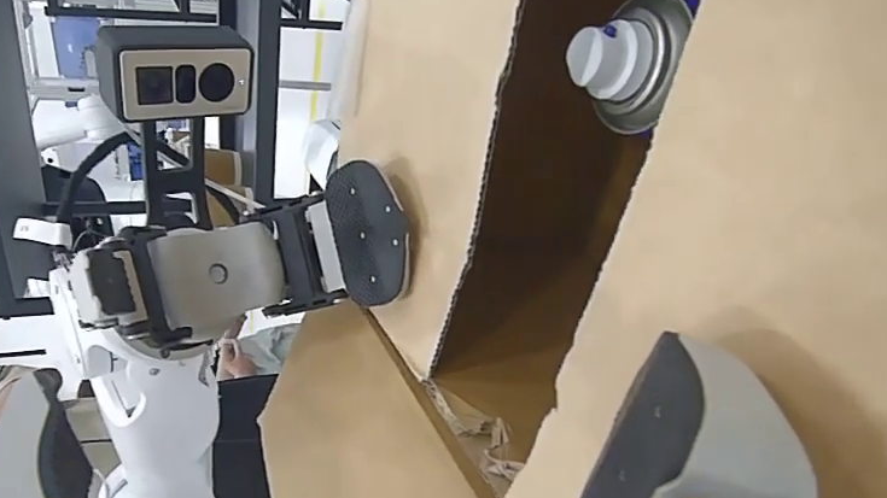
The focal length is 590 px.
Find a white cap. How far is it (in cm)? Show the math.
Location: (622, 56)
Opposite edges: (566, 60), (658, 60)
Apparent size = 658 - 566 = 92 px
Actual size ~ 2.6 cm
Distance = focal length * actual size / apparent size = 590 * 2.6 / 92 = 16.7 cm
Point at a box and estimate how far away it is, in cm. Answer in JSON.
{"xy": [882, 157], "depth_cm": 7.5}
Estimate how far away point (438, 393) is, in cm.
21.8
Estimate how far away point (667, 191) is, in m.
0.109
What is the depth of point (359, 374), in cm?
25.8
